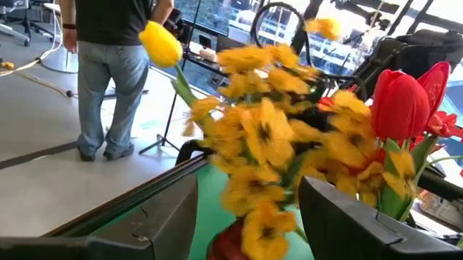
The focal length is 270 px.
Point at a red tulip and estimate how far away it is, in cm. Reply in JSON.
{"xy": [400, 107], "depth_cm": 15.9}
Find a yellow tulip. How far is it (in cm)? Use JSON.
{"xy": [161, 45], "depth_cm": 26.5}
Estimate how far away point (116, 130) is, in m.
1.867
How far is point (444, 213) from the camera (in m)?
2.503
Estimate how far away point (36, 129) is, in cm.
201.1
